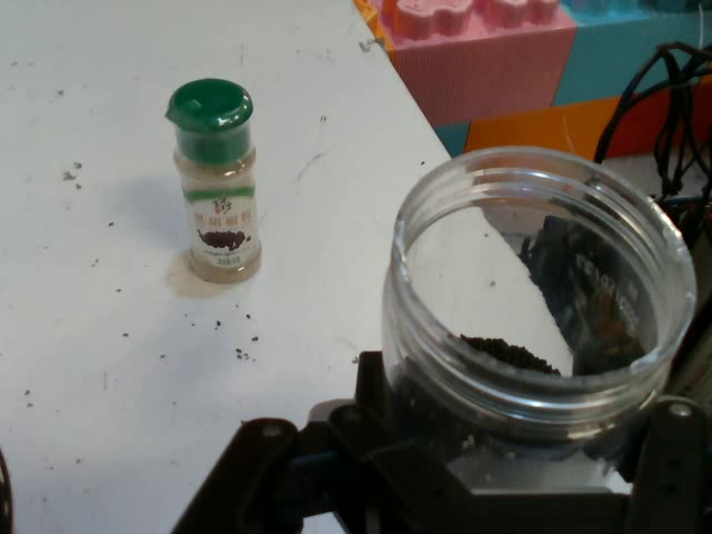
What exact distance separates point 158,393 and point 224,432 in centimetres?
3.8

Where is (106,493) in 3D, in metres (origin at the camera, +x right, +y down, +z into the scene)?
(-0.104, 0.095, 0.283)

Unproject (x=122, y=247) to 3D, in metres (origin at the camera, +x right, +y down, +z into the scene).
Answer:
(-0.129, -0.011, 0.375)

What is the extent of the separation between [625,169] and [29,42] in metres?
1.12

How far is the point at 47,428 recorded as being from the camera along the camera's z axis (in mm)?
302

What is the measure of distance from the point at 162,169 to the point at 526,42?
0.76 m

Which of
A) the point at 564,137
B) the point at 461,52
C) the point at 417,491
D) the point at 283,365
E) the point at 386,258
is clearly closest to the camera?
the point at 417,491

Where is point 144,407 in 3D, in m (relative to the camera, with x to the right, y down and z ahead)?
(-0.097, 0.065, 0.310)

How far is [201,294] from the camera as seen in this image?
0.35m

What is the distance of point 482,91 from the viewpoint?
42.16 inches

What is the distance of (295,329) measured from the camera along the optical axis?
1.118 ft

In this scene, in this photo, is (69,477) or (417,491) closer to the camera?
(417,491)

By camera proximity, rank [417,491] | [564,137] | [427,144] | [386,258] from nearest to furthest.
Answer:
[417,491]
[386,258]
[427,144]
[564,137]

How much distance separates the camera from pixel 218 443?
298 millimetres

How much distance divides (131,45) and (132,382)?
0.30 m

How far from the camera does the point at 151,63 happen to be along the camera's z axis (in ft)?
1.63

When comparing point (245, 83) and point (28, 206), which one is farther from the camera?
point (245, 83)

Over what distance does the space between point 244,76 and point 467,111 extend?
0.67 m

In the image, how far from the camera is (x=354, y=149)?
0.44 metres

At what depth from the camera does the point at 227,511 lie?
0.11 meters

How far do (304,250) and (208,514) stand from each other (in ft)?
0.90

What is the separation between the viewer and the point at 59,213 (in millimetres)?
392
